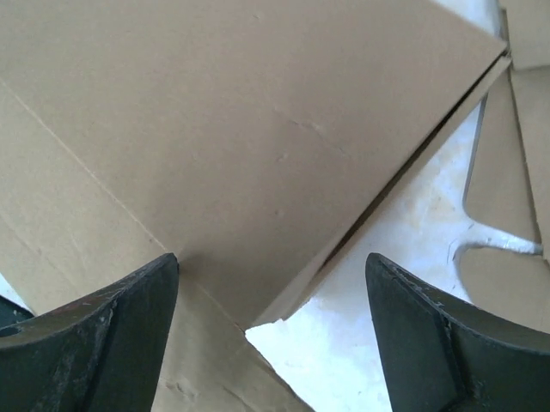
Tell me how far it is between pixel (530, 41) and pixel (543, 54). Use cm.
Estimated: 1.0 cm.
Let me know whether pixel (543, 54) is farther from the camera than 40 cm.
no
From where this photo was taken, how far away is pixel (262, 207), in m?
About 0.156 m.
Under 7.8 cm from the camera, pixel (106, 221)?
no
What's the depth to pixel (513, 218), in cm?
Estimated at 22.2 cm.
